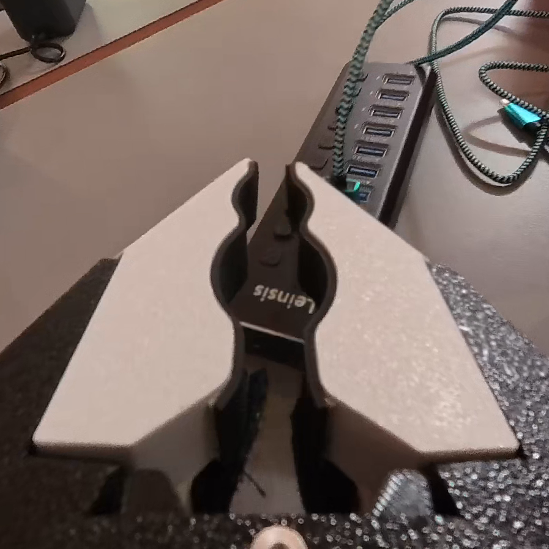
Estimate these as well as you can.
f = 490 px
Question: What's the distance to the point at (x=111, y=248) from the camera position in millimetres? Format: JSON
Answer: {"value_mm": 236}

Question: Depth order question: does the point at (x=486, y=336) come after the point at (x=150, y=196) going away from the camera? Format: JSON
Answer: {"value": false}

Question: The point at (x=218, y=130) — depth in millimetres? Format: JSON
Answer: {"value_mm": 277}

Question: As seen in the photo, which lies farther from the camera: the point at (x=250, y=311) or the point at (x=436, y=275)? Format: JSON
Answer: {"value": "point at (x=250, y=311)"}

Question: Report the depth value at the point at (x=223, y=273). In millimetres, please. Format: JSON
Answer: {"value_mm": 97}

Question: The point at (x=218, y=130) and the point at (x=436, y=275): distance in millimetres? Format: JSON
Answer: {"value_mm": 212}

